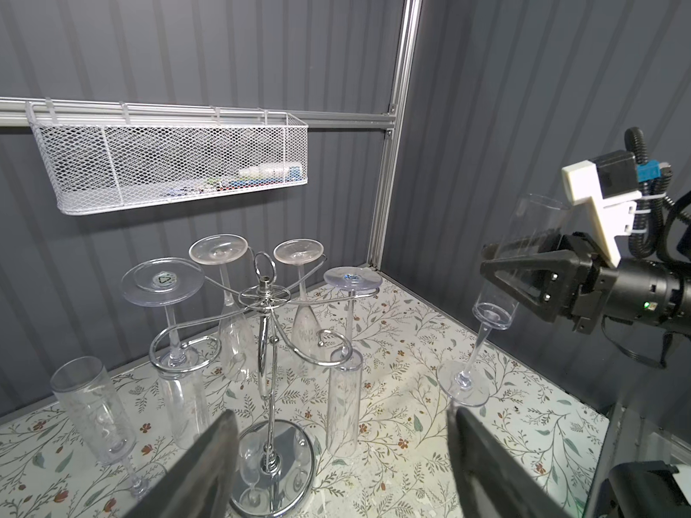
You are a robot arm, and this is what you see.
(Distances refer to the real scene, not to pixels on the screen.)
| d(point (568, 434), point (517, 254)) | 49.4 cm |
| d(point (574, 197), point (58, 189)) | 58.0 cm |
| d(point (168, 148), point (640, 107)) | 79.4 cm |
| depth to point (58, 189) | 36.5 cm |
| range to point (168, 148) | 44.2 cm |
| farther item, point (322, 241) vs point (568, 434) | Point (322, 241) |
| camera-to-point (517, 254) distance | 29.9 cm |
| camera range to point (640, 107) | 51.0 cm |
